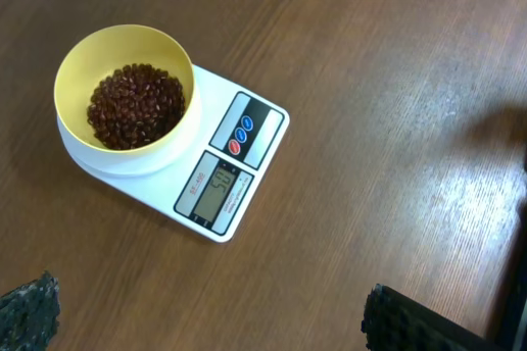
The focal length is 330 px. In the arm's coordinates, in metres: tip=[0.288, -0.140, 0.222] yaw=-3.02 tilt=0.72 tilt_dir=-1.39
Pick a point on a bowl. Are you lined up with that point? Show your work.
Bowl: at (125, 45)
Going straight down, the gripper lands at: (228, 281)
Error right in the picture ≈ -0.095 m
Error up in the picture ≈ 0.212 m
Picture right, in the arm's axes = (cos(yaw), sin(yaw)) = (cos(-3.02), sin(-3.02)) = (-0.993, -0.121)
Picture up, in the arm's axes = (-sin(yaw), cos(yaw)) = (0.121, -0.993)
Move = error right * picture right + error up * picture up = -0.095 * (-0.993, -0.121) + 0.212 * (0.121, -0.993) = (0.120, -0.199) m
Target = tip + move = (0.288, -0.140) + (0.120, -0.199) = (0.408, -0.339) m
Distance to move = sqrt(0.120^2 + (-0.199)^2) = 0.232 m
Lined up (within 0.02 m)? 0.232 >= 0.02, so no
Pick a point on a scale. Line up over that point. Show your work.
Scale: at (201, 189)
Going straight down, the gripper lands at: (228, 281)
Error right in the picture ≈ -0.025 m
Error up in the picture ≈ 0.086 m
Picture right, in the arm's axes = (cos(yaw), sin(yaw)) = (cos(-3.02), sin(-3.02)) = (-0.993, -0.121)
Picture up, in the arm's axes = (-sin(yaw), cos(yaw)) = (0.121, -0.993)
Move = error right * picture right + error up * picture up = -0.025 * (-0.993, -0.121) + 0.086 * (0.121, -0.993) = (0.035, -0.082) m
Target = tip + move = (0.288, -0.140) + (0.035, -0.082) = (0.323, -0.222) m
Distance to move = sqrt(0.035^2 + (-0.082)^2) = 0.089 m
Lined up to begin with (within 0.02 m)? 0.089 >= 0.02, so no
